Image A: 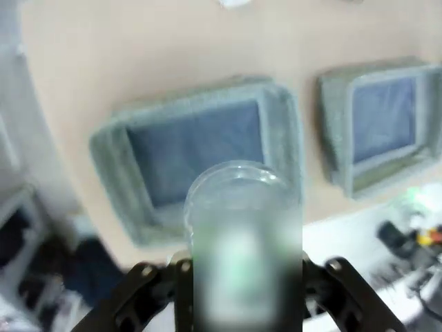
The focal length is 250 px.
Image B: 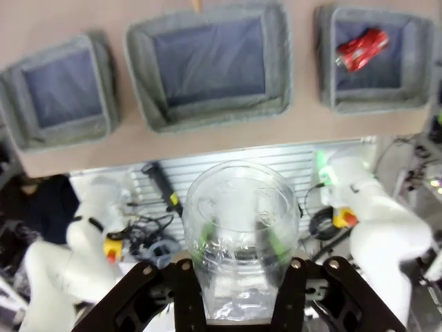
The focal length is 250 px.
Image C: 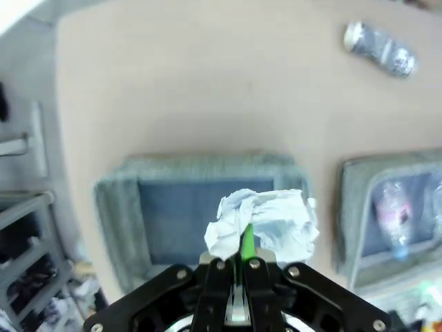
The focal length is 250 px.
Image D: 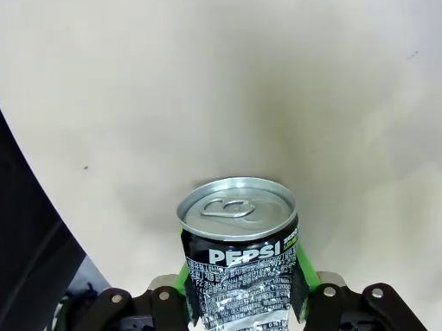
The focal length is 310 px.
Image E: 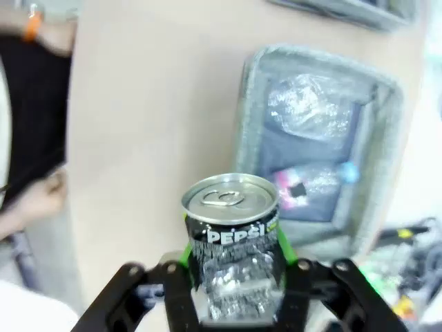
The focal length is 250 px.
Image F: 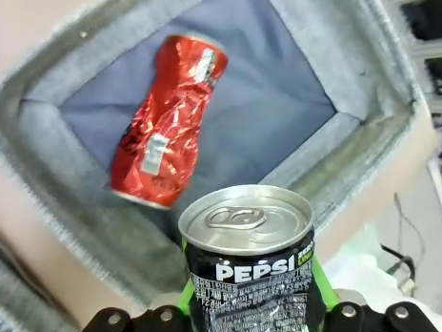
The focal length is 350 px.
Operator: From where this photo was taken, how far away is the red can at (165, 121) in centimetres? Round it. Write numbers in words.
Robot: Twenty-four centimetres
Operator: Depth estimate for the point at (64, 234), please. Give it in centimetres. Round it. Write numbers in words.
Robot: Nineteen centimetres
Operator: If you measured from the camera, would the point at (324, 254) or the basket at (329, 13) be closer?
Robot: The basket at (329, 13)
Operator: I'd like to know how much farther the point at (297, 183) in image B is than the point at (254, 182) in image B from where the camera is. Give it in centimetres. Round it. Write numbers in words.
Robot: Seventy-one centimetres
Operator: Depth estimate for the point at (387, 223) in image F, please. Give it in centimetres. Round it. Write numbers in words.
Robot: One hundred fifty centimetres
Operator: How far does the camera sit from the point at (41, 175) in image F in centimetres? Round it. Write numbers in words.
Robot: Twenty-two centimetres
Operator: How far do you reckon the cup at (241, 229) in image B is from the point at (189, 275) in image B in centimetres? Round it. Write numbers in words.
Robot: Three centimetres
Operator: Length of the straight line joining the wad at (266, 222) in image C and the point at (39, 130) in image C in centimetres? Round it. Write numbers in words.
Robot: One hundred sixty-five centimetres
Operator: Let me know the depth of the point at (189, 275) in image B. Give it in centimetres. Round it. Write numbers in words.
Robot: Ten centimetres
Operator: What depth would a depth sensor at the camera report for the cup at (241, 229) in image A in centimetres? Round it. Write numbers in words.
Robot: Ten centimetres
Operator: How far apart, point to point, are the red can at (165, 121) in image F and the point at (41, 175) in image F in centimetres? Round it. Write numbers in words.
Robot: Ten centimetres
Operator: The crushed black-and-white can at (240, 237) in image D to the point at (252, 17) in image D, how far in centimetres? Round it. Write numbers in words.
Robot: Nine centimetres
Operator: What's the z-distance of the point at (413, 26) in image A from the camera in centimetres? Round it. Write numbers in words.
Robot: Thirty-four centimetres
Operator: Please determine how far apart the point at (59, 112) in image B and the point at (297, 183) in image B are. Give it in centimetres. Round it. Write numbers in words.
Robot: Seventy-five centimetres
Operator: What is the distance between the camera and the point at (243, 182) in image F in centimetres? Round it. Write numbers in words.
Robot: Thirty-one centimetres
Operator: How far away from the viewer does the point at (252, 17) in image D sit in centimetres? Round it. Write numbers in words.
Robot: Twelve centimetres
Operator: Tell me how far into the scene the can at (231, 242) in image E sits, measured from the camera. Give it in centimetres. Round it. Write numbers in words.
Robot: Eleven centimetres
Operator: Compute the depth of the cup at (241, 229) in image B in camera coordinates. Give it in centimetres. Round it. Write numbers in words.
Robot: Eleven centimetres
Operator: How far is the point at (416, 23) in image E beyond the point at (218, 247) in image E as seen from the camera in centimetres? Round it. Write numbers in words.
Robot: Eighteen centimetres
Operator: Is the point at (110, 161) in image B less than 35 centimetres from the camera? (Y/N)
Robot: N
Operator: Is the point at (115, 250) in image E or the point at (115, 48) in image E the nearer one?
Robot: The point at (115, 48) in image E
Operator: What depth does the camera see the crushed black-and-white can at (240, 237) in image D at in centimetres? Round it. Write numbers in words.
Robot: Eleven centimetres
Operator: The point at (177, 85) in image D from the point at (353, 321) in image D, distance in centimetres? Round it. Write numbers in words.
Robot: Twelve centimetres
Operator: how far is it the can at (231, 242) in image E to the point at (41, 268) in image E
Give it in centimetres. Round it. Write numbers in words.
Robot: Two hundred fifteen centimetres
